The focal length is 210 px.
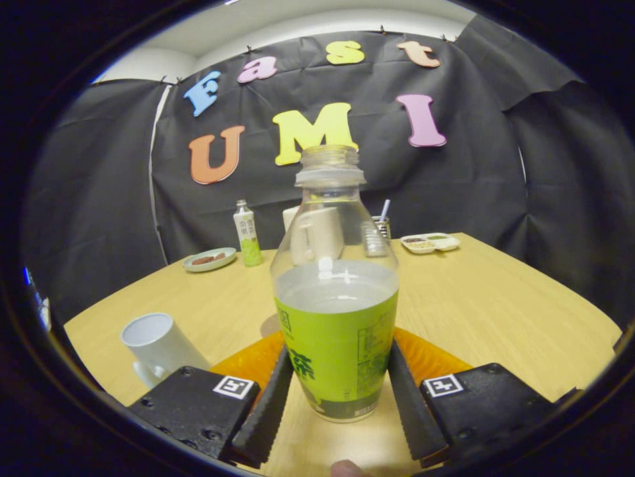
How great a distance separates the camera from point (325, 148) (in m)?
0.095

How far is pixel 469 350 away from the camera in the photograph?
15.0cm

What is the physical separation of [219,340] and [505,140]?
3.605 feet

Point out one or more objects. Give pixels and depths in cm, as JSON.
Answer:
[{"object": "orange coaster", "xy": [428, 358], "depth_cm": 8.5}, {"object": "wooden table", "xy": [508, 311], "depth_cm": 18.2}, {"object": "bottle", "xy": [336, 311], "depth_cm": 8.3}]

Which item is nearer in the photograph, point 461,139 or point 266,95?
point 461,139

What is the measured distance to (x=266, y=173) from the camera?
82.6 centimetres

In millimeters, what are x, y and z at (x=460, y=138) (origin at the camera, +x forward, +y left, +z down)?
(594, -535, -453)

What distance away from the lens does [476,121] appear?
1.758 feet

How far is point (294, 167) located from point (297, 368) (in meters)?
0.815

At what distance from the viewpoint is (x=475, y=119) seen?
1.757 ft

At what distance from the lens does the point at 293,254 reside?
0.313 ft

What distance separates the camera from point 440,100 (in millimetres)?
572

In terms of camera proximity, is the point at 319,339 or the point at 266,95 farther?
the point at 266,95

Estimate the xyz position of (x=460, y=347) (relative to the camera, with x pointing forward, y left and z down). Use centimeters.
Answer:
(16.1, -14.9, 13.6)

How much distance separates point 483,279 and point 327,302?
1.180ft

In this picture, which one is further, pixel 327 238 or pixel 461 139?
pixel 461 139

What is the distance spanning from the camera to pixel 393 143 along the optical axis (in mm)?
684

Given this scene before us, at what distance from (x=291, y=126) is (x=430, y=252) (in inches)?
30.12
